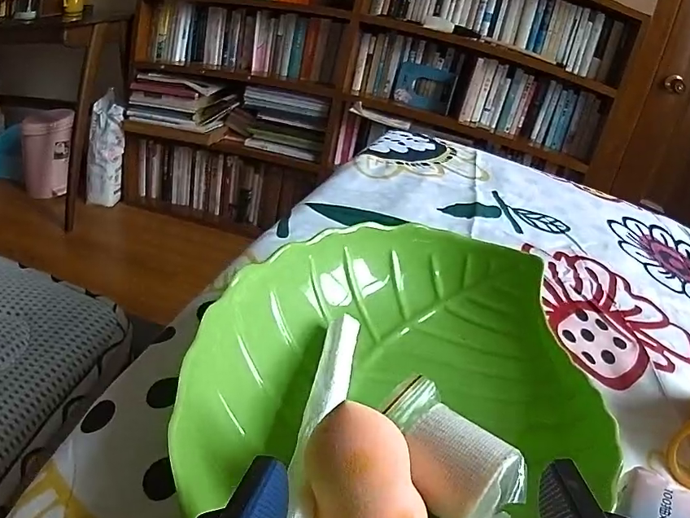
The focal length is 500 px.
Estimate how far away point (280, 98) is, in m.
1.431
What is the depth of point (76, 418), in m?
0.559
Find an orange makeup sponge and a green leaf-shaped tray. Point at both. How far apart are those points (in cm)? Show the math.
Orange makeup sponge: pixel (370, 515), depth ≈ 14.8 cm
Green leaf-shaped tray: pixel (443, 305), depth ≈ 29.0 cm
Gap across the image ≈ 7.9 cm
Depth gap = 29.0 - 14.8 = 14.2 cm
Straight-line distance = √(gap across the image² + depth gap²) = √(7.9² + 14.2²) = 16.2 cm
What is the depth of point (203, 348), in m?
0.174
